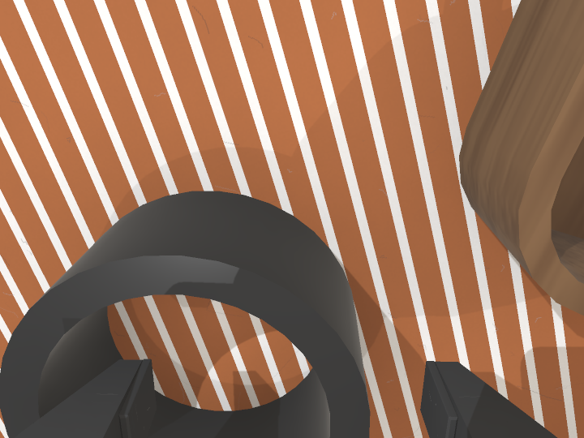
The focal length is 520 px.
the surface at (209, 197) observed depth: 15.5 centimetres
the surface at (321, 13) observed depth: 14.2 centimetres
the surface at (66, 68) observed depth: 15.0 centimetres
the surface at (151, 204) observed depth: 15.9 centimetres
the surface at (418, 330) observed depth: 17.7 centimetres
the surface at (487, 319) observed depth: 17.4 centimetres
